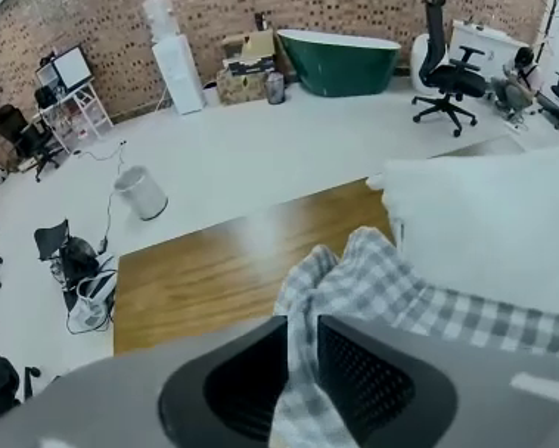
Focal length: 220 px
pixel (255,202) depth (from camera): 141cm
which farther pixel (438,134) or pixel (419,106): pixel (419,106)
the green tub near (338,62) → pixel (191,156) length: 165cm
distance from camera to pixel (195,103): 227cm
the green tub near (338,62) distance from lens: 181cm
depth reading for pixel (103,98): 236cm
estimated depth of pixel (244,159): 168cm
